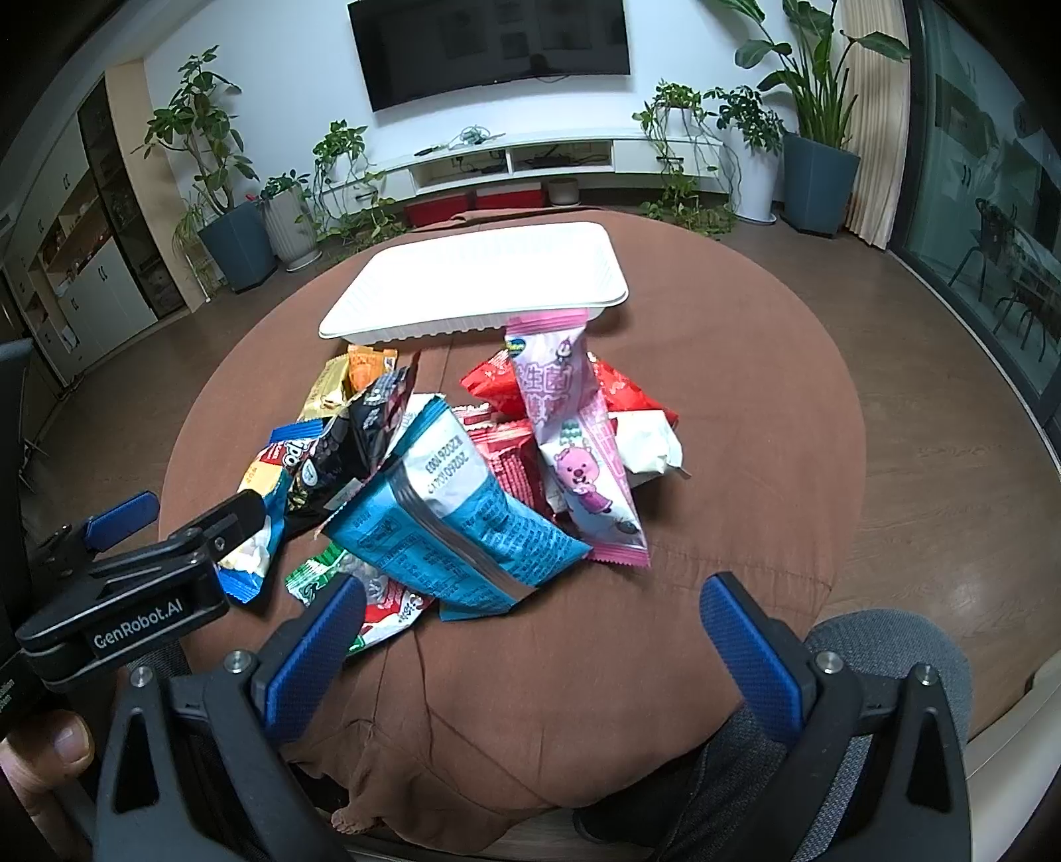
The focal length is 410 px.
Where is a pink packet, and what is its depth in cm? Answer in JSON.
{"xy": [547, 345], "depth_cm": 15.6}
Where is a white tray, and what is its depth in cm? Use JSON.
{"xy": [462, 282], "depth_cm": 37.9}
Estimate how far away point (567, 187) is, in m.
1.621
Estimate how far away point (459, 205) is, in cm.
170.9
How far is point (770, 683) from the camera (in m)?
0.063
